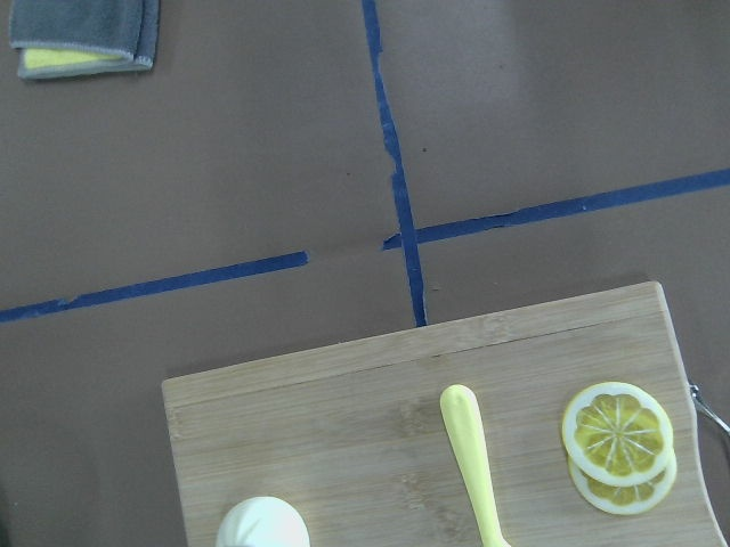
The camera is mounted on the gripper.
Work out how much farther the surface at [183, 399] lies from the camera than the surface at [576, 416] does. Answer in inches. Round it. 2
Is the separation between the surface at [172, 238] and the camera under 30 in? Yes
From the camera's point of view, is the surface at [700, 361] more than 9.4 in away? Yes
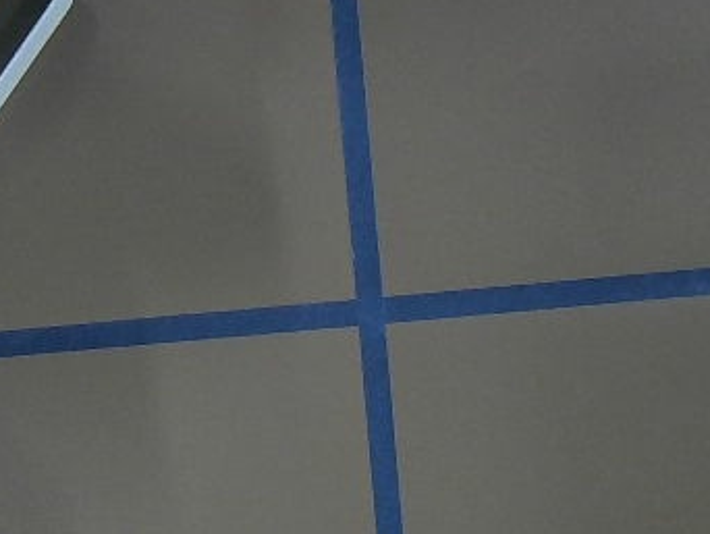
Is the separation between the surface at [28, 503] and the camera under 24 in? Yes
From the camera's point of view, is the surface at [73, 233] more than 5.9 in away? Yes
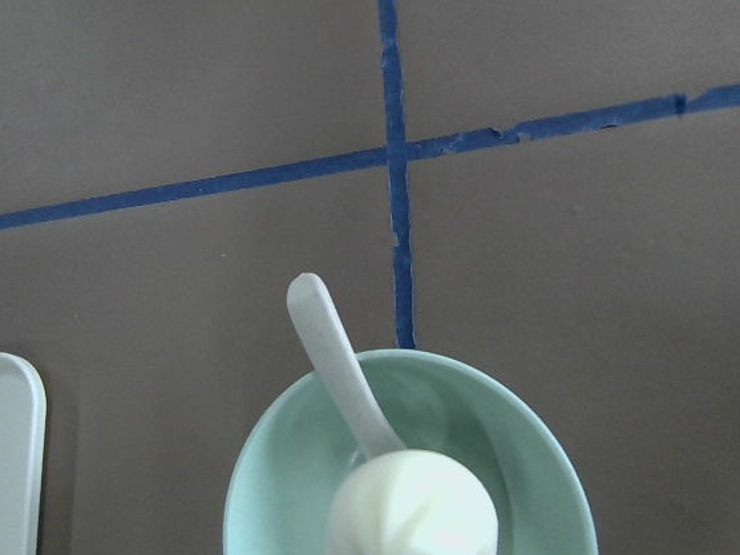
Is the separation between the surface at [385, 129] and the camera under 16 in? Yes
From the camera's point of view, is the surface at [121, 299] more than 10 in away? Yes
